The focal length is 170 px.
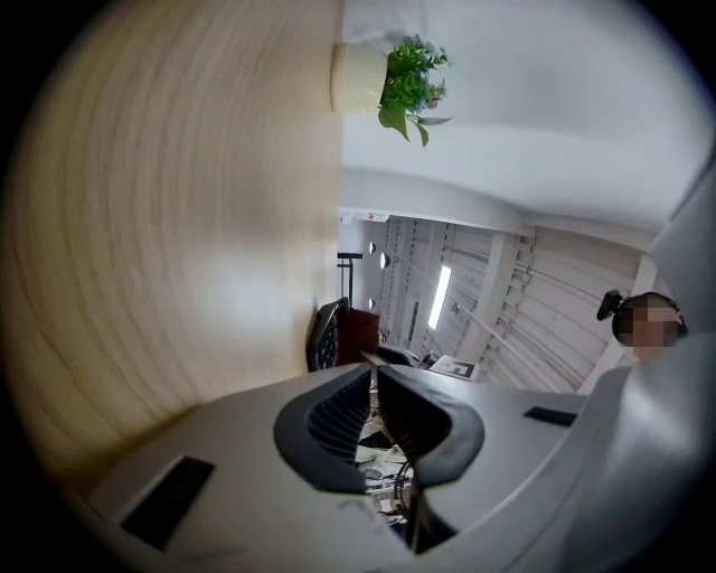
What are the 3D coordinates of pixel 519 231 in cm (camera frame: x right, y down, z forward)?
(162.2, -54.5, 143.9)

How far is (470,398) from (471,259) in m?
3.094

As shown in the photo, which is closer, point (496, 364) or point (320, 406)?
point (320, 406)

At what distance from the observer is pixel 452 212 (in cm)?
127.6

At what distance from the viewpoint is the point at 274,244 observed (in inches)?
3.62

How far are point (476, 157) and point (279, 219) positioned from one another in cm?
88.5

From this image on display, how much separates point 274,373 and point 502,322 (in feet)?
9.132

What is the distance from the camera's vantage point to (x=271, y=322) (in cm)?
9.0

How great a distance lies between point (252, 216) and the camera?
0.063 m

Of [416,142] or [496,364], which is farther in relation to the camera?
[496,364]

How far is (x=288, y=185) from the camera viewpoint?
0.101m

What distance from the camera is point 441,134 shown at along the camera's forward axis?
18.37 inches

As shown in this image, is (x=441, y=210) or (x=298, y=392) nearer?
(x=298, y=392)

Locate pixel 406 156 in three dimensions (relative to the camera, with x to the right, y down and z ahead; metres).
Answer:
(0.178, -0.619, 0.713)

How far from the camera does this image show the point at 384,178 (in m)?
1.114

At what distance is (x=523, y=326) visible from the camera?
1.673m

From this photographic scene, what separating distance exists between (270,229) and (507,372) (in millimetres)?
2940

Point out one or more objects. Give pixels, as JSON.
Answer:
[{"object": "small potted plant", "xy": [385, 81]}]
